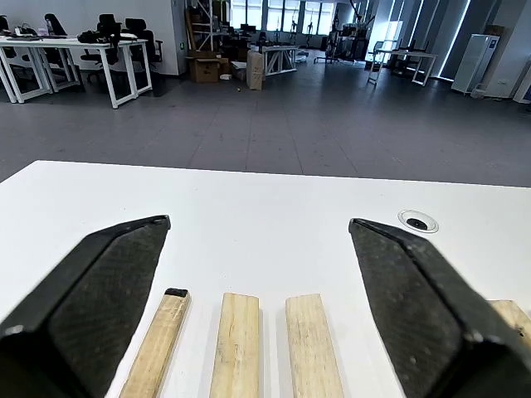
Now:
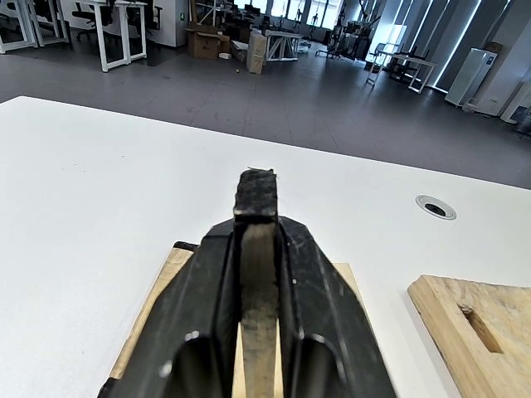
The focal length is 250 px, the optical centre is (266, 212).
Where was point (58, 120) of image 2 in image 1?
[70, 180]
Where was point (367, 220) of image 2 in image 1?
[346, 244]
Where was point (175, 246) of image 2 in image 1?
[166, 293]
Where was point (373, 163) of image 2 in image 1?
[358, 182]
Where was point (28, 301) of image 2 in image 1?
hidden
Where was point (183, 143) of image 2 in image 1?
[179, 187]
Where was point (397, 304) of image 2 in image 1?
[368, 327]
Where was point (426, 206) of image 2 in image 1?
[408, 221]
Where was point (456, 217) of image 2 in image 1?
[438, 230]
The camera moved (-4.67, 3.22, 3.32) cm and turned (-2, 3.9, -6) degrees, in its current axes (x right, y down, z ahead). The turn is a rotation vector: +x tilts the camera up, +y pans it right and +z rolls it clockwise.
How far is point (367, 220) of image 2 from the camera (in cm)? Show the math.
Same point in image 1: (346, 244)
Lens distortion: small
Without the rotation = (346, 244) rotated by (2, -3.9, 6) degrees = (324, 242)
Shift in x = 324 - 367 = -43 px
Pixels from centre = 324 - 266 = 58 px
Depth = (focal length * move right - pixels from centre * move ahead) / shift = (250 * (-4.67) - 58 * 3.32) / (-43) = (-1167.5 - 192.56) / (-43) = -1360.06 / (-43) = 31.6 cm
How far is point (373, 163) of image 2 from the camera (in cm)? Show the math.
Same point in image 1: (358, 182)
Lens distortion: small
Without the rotation = (358, 182) rotated by (2, -3.9, 6) degrees = (342, 183)
Shift in x = 342 - 373 = -31 px
Pixels from centre = 342 - 266 = 76 px
Depth = (focal length * move right - pixels from centre * move ahead) / shift = (250 * (-4.67) - 76 * 3.32) / (-31) = (-1167.5 - 252.32) / (-31) = -1419.82 / (-31) = 45.8 cm
